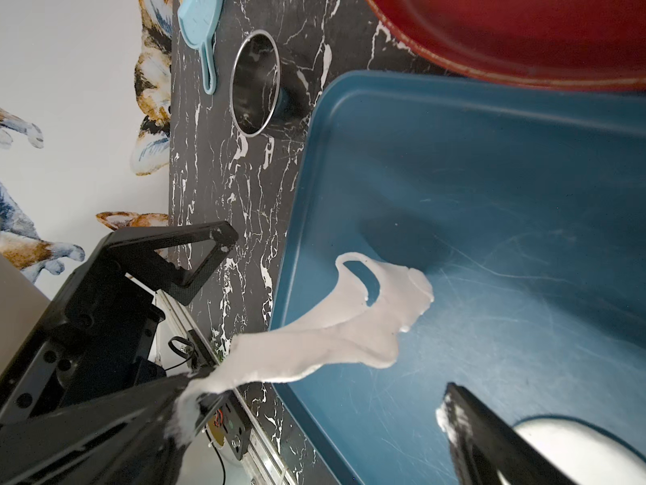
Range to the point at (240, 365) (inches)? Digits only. 4.0
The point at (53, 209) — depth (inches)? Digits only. 18.2
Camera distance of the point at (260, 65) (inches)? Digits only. 9.3
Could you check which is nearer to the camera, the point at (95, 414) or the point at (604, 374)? point at (95, 414)
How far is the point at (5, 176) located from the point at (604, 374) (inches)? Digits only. 27.4
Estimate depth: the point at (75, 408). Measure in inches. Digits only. 3.7
